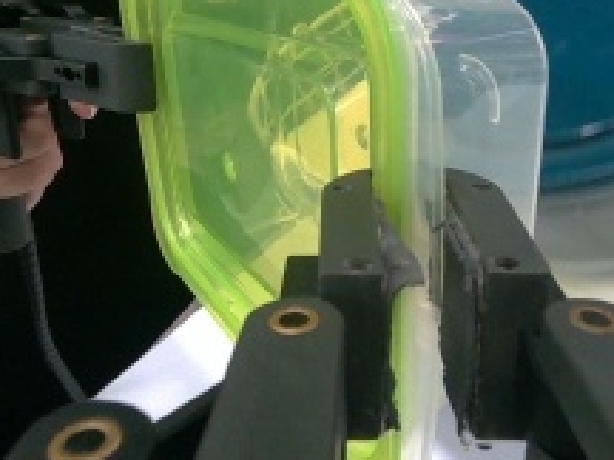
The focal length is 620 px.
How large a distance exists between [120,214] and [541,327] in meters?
1.371

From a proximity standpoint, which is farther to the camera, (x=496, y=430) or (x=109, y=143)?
(x=109, y=143)

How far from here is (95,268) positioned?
1.388m

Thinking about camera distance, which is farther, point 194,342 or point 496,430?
point 194,342

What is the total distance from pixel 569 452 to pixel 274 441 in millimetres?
35

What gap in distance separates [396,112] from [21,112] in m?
0.218

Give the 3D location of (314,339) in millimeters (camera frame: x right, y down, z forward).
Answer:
(1, 12, 68)

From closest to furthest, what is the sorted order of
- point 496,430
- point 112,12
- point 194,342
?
point 496,430 < point 194,342 < point 112,12

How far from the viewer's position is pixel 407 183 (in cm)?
9.7

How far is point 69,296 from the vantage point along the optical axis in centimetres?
138.1

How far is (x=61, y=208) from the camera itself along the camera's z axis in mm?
1302

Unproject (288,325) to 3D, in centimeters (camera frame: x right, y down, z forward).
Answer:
(-0.2, 1.1, 7.4)

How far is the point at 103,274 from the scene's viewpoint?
4.608 ft

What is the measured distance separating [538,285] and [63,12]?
259mm

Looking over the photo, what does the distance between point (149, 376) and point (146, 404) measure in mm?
34

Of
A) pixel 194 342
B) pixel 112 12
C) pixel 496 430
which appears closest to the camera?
pixel 496 430

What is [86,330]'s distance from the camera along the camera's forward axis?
4.703 feet

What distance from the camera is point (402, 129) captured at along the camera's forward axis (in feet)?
0.304

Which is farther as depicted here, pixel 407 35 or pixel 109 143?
pixel 109 143

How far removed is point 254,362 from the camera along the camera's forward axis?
6.5 cm

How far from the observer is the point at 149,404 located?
2.001 feet

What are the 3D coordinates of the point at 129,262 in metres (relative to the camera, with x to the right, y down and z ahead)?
(-0.396, 0.071, 1.427)

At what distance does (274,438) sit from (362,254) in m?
0.033
